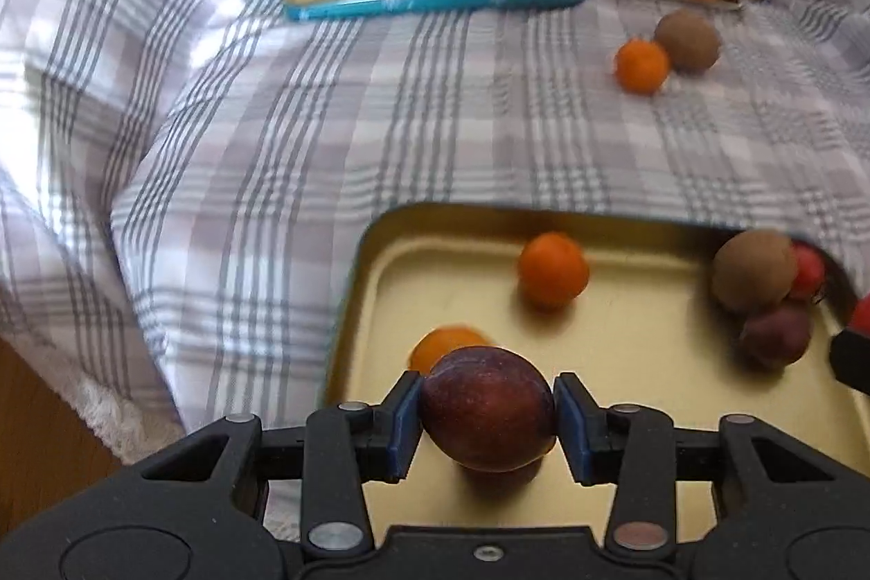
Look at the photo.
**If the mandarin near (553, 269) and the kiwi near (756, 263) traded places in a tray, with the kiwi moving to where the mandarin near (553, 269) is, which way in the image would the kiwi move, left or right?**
left

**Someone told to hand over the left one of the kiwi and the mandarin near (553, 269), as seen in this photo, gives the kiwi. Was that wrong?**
yes

